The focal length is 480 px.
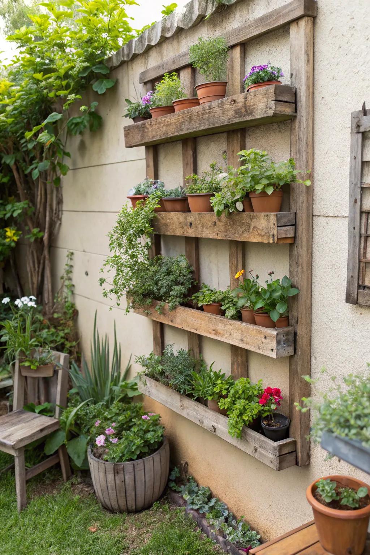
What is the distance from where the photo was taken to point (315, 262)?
2062 mm

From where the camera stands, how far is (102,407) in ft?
11.1

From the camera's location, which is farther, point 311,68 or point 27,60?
point 27,60

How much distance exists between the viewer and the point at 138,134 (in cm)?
288

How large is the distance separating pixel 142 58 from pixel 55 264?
2331 mm

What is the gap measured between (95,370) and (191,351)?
1.03 metres

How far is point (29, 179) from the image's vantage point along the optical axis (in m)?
4.68

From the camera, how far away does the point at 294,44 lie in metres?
1.95

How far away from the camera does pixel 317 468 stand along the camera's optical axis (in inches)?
84.7

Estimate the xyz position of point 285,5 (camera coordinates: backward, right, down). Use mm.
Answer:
(-1938, 411, -1105)

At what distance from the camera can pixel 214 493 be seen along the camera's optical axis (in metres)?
2.90

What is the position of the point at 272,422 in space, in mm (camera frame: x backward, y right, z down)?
(-2234, 411, 681)

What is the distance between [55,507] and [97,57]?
10.1 ft

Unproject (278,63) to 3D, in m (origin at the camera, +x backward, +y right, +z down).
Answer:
(-2.10, 0.41, -0.94)

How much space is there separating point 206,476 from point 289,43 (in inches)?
96.0

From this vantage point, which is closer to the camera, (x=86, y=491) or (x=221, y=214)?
(x=221, y=214)

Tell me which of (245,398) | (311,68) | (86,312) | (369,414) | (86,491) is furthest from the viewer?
(86,312)

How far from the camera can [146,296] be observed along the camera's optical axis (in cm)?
292

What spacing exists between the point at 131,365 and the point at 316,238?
2.09 meters

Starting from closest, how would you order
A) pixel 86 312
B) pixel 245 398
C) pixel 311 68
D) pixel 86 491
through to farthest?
pixel 311 68
pixel 245 398
pixel 86 491
pixel 86 312

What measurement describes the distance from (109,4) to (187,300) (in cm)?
205

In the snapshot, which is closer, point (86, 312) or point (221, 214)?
point (221, 214)

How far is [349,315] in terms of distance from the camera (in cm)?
192
